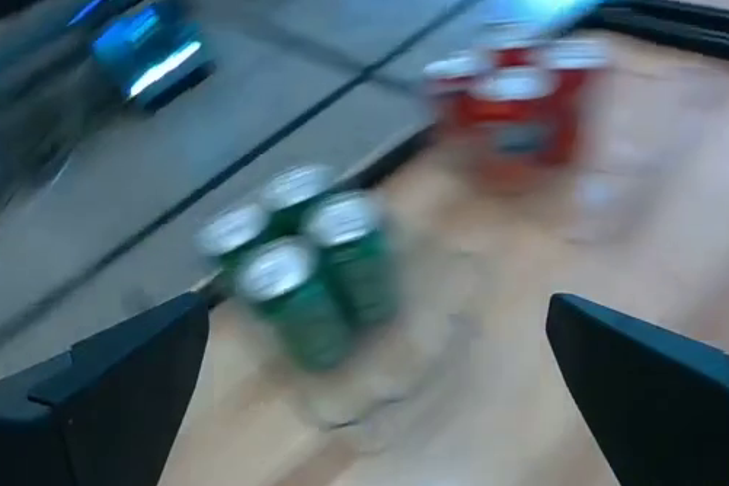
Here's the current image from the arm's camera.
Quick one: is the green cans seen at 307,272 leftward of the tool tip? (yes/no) Yes.
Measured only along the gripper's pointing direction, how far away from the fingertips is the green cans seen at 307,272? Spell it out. Nine inches.
